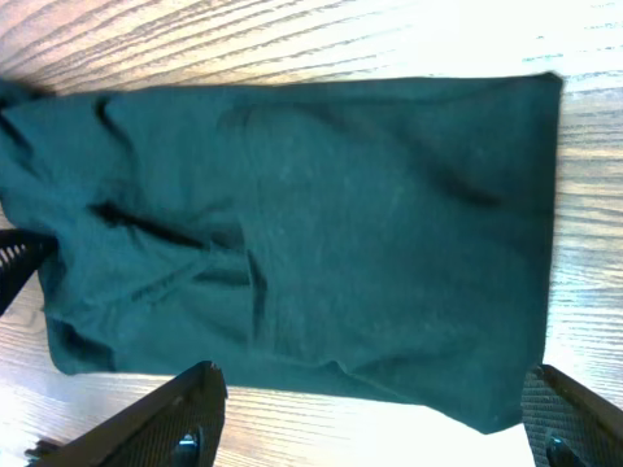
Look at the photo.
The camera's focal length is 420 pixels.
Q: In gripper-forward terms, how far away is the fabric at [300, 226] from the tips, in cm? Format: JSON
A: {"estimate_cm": 16.1}
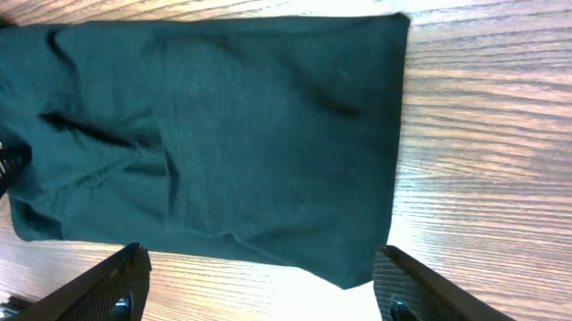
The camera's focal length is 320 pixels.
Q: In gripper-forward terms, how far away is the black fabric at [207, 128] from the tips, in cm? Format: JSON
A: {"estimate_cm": 16.0}
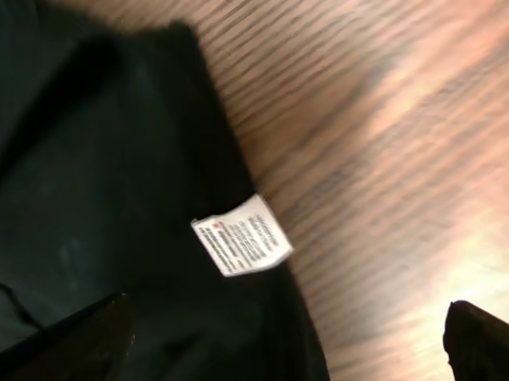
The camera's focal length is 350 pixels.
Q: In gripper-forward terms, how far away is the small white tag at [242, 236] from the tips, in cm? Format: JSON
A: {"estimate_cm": 3.0}
